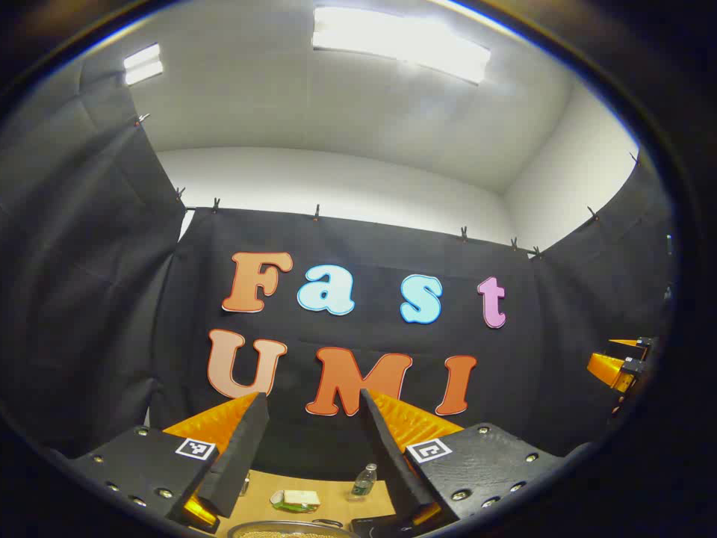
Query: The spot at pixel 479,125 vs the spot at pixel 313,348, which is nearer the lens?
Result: the spot at pixel 313,348
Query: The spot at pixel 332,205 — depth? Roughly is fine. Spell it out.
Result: one thousand six hundred sixty-five millimetres
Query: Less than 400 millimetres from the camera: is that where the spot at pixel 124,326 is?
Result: nope
